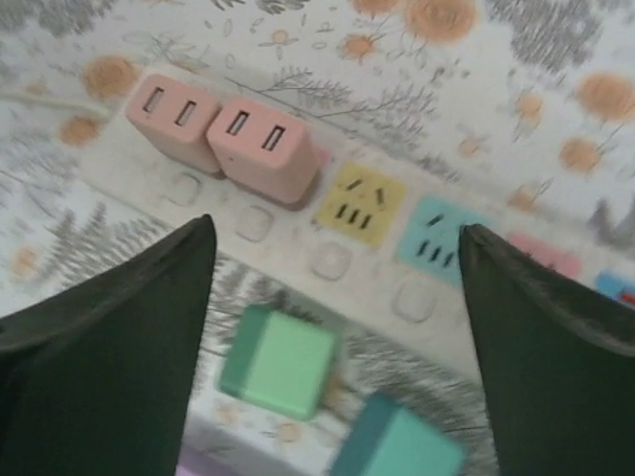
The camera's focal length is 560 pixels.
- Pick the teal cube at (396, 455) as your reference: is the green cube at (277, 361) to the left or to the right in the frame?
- left
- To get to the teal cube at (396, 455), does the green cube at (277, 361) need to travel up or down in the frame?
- down
